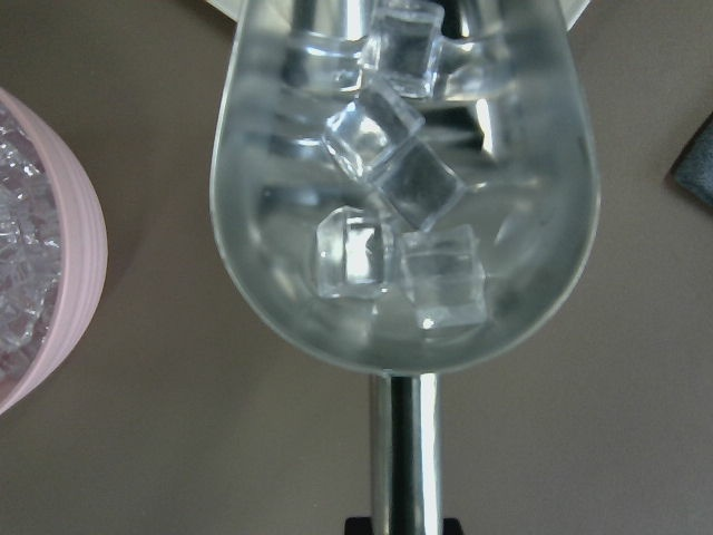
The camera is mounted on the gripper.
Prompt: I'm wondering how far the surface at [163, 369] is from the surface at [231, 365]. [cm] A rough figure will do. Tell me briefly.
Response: Around 5 centimetres, point to point.

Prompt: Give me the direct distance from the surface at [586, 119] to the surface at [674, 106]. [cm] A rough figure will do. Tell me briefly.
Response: ~6 centimetres

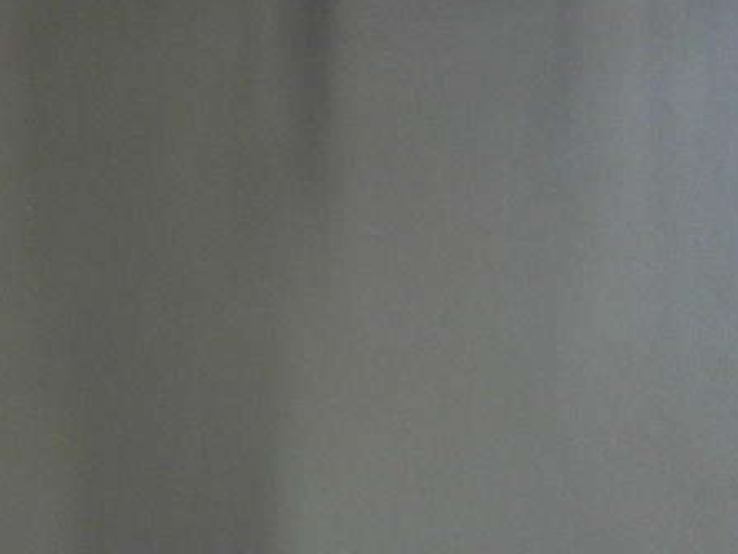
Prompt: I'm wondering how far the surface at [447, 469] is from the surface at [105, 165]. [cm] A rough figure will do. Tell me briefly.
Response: Around 20 centimetres, point to point.

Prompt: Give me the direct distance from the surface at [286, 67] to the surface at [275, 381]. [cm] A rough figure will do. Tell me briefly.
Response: ~14 centimetres

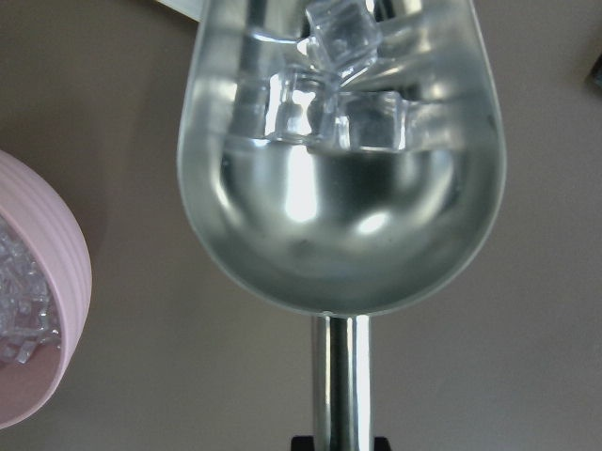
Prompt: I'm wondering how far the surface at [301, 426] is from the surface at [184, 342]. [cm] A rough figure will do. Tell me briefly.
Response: Around 13 centimetres, point to point.

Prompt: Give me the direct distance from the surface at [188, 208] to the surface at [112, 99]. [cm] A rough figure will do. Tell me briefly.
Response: ~18 centimetres

